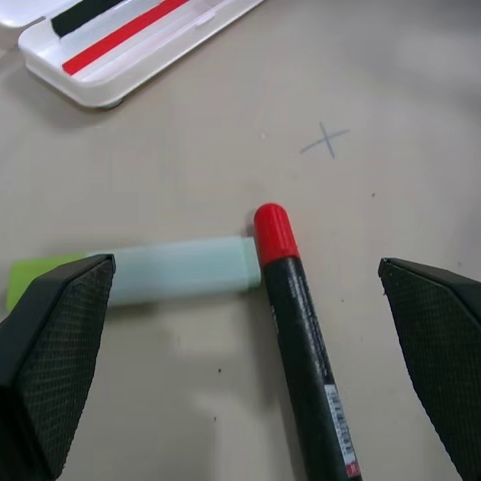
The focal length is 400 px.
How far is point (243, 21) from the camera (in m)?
0.26
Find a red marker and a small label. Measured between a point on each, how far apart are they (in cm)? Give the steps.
Red marker: pixel (321, 425), depth ≈ 13.3 cm
Small label: pixel (344, 436), depth ≈ 13.2 cm
Gap across the image ≈ 0.8 cm
Depth gap = 13.3 - 13.2 = 0.1 cm
Straight-line distance = √(gap across the image² + depth gap²) = √(0.8² + 0.1²) = 0.8 cm
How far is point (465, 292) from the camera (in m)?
0.07
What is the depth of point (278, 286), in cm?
16.1
